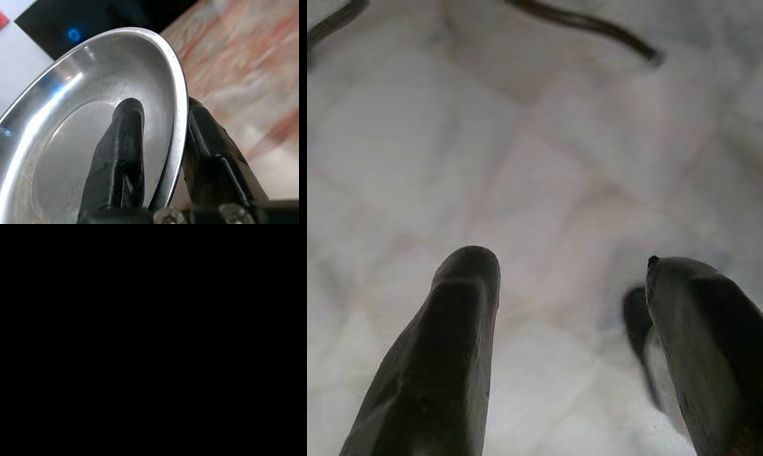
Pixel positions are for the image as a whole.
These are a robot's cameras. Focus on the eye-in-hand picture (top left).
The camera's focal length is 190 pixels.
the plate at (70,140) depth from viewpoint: 16.5 cm
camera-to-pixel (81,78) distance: 18.7 cm
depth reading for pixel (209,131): 6.7 cm
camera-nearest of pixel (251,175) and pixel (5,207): Pixel (251,175)
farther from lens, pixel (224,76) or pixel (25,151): Pixel (224,76)
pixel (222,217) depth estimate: 5.6 cm
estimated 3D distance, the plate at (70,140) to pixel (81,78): 6.2 cm
